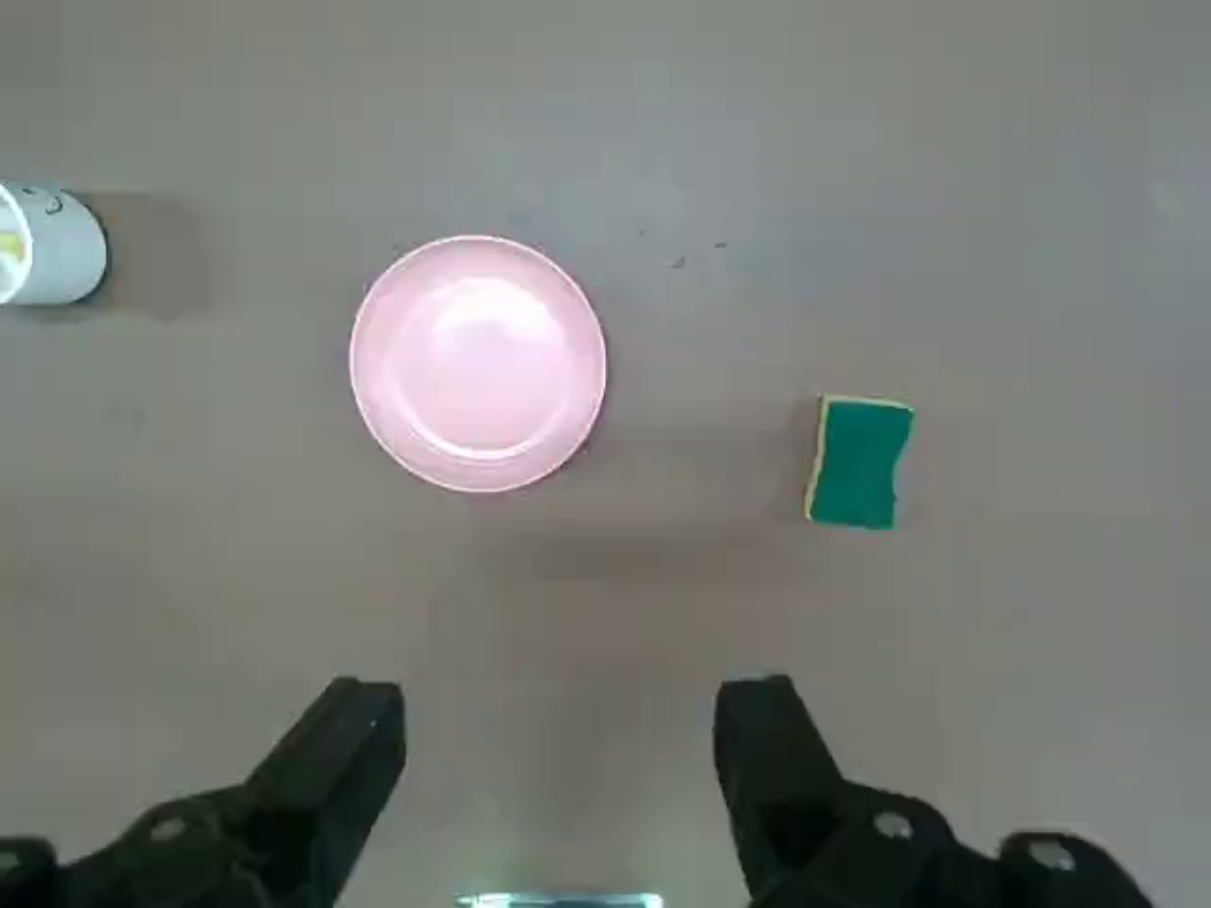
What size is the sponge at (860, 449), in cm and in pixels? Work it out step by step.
Real span ≈ 10.3 cm
Edge pixels: (848, 524), (869, 397)
Span in pixels = √((869 − 848)² + (524 − 397)²) = 129 px
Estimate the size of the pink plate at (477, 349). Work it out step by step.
Real span ≈ 19.9 cm
Edge pixels: (351, 364), (606, 364)
Span in pixels = 606 − 351 = 255 px
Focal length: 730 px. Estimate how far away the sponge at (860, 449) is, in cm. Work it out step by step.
Depth = focal length × real span ÷ span in pixels = 730 × 10.3 ÷ 129 = 58.3 cm
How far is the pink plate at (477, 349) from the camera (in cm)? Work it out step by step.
Depth = focal length × real span ÷ span in pixels = 730 × 19.9 ÷ 255 = 57.0 cm
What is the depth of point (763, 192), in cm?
56.3
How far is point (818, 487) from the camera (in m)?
0.587
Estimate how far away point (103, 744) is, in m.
0.663
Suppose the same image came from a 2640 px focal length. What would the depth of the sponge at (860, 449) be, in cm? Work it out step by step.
Depth = focal length × real span ÷ span in pixels = 2640 × 10.3 ÷ 129 = 210.8 cm
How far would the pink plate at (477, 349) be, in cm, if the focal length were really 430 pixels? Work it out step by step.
Depth = focal length × real span ÷ span in pixels = 430 × 19.9 ÷ 255 = 33.6 cm
